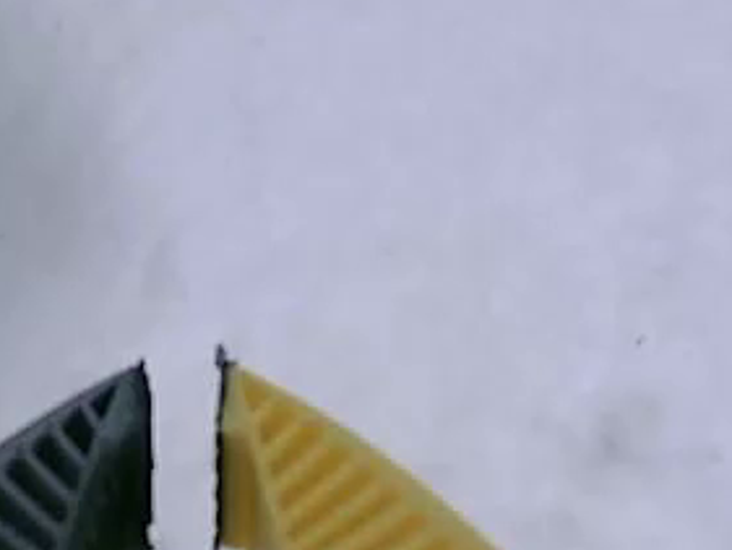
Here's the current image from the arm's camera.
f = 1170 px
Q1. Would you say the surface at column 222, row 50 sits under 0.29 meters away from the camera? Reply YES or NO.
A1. YES

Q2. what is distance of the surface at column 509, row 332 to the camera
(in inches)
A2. 6.6 inches

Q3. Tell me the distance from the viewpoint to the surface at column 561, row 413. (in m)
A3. 0.169 meters

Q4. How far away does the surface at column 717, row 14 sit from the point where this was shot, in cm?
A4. 18.0 centimeters

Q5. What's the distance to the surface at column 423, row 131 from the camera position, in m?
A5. 0.164 meters

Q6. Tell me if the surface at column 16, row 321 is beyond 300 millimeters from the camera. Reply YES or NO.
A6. NO

